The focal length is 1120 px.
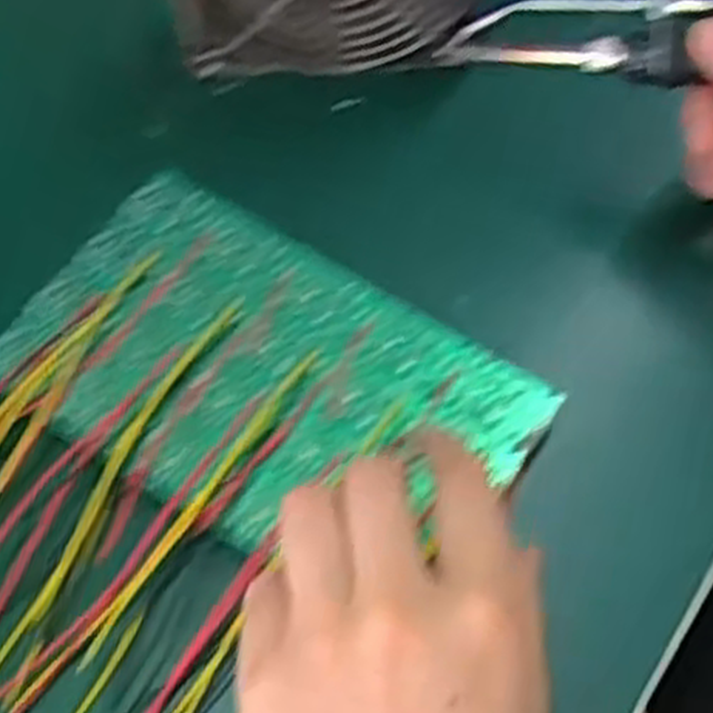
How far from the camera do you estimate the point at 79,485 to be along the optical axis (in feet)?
1.208

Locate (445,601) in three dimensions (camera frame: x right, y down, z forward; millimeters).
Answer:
(21, 58, 265)

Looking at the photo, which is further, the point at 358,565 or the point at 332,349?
the point at 332,349

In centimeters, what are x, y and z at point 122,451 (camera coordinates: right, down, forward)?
(-7.7, 3.1, 37.1)

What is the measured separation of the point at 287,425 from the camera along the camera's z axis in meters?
0.374

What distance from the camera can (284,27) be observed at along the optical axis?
0.444 metres

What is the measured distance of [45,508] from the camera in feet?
1.212

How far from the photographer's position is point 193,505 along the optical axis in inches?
14.20

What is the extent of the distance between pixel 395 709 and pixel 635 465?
22.2 centimetres

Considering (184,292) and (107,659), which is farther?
(184,292)

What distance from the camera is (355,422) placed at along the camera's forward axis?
377 millimetres

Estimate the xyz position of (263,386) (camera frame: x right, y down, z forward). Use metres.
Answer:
(-0.032, 0.010, 0.381)

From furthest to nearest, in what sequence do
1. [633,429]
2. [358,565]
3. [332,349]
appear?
[633,429], [332,349], [358,565]

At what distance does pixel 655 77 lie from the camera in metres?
0.399

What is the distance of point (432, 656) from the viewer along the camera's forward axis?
259mm

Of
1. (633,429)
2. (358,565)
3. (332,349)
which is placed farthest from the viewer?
(633,429)

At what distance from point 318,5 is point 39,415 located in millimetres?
191

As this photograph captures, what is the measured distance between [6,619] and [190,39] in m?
0.232

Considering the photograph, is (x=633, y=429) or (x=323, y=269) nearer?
(x=323, y=269)

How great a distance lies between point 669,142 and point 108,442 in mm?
233

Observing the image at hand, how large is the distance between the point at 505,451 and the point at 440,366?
0.038 metres

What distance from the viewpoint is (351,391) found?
1.249ft

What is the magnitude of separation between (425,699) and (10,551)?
0.170 metres
